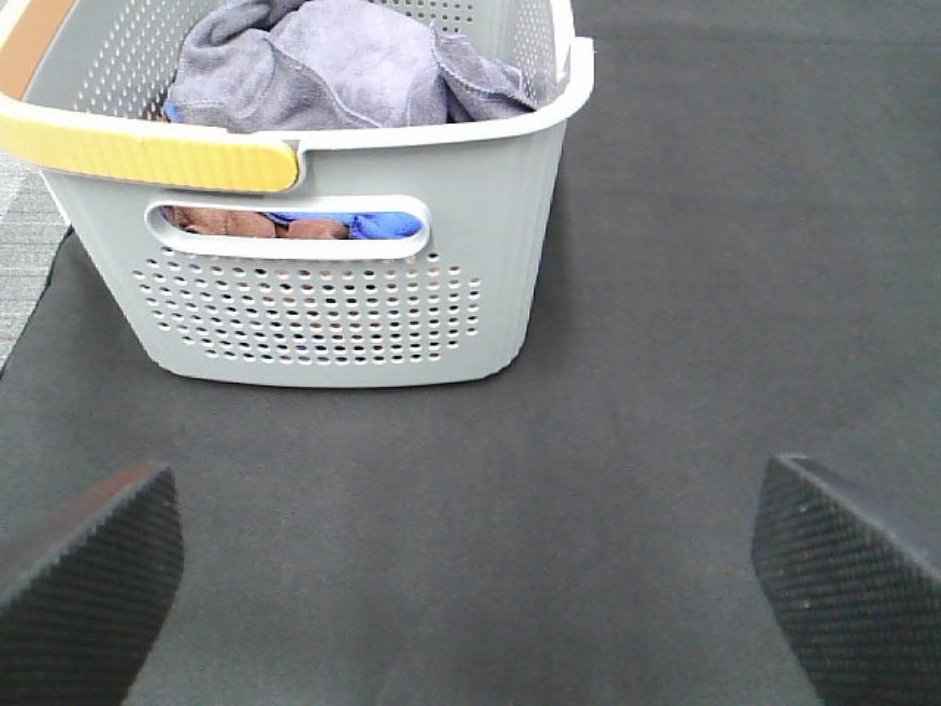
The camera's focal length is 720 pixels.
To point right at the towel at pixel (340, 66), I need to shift 3.2 inches left and 2.3 inches up.
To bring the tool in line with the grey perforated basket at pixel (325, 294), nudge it left.
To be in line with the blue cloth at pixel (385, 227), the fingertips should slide 1.7 inches left.
